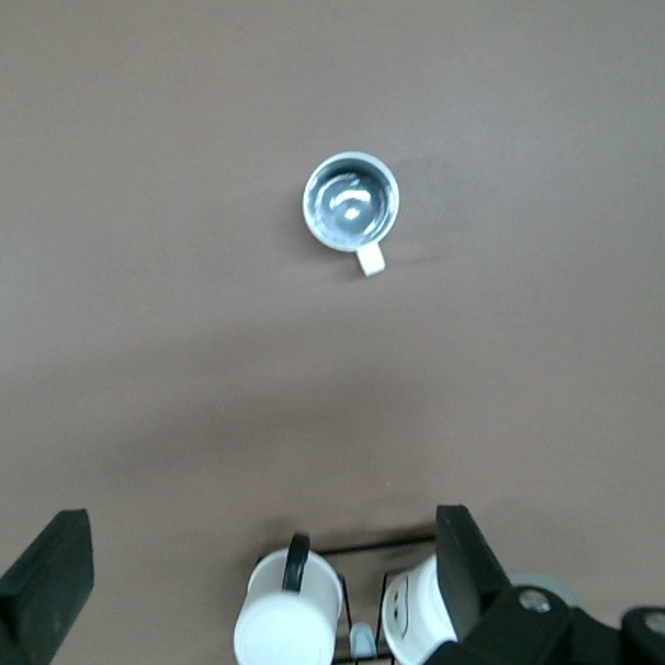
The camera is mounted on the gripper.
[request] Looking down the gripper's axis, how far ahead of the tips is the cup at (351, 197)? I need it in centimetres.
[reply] 41.0 centimetres.
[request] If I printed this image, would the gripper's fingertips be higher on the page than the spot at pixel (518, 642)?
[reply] Yes.
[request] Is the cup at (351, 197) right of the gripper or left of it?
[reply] Right.
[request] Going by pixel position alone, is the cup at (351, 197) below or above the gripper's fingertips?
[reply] Above.
